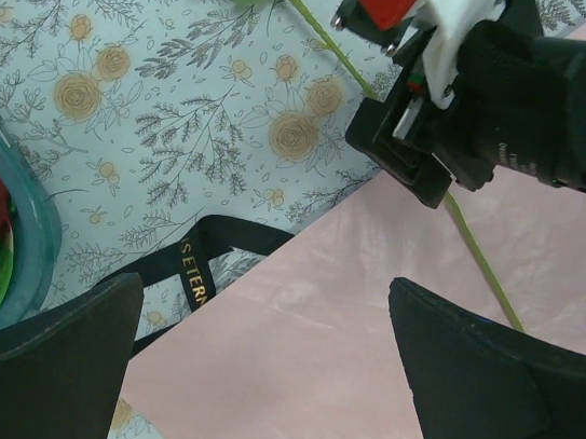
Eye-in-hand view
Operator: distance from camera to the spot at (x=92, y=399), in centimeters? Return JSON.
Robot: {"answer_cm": 10.5}
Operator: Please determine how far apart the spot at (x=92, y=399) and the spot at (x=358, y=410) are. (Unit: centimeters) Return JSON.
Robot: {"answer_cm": 29.9}
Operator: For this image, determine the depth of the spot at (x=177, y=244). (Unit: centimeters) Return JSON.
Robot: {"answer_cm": 34.7}
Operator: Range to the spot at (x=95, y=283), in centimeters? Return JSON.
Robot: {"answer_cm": 34.8}
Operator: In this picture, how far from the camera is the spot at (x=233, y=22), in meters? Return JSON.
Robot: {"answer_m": 0.346}
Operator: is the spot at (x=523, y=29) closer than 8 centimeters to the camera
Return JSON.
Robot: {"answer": false}
